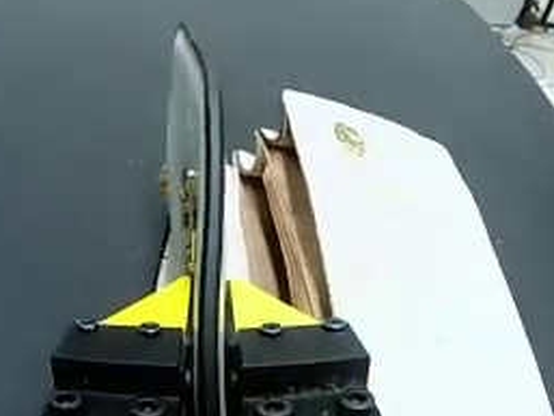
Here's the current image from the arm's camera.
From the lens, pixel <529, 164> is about 0.338 m away.
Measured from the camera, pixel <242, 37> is 0.385 m away.
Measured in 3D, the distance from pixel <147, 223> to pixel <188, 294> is 0.169 m.
